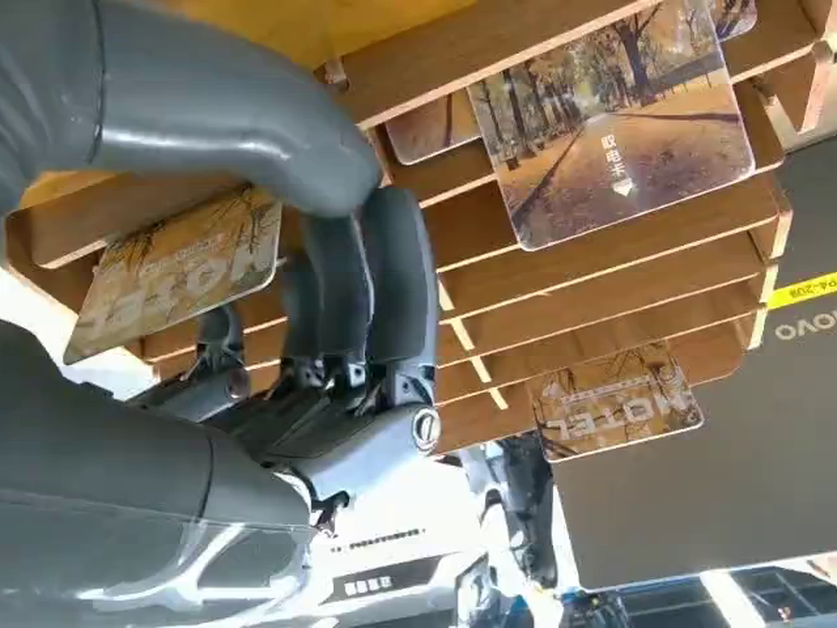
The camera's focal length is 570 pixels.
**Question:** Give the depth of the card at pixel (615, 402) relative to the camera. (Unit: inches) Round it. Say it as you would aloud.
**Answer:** eight inches

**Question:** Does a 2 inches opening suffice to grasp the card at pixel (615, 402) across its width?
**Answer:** yes

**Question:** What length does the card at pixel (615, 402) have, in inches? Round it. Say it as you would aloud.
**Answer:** two inches

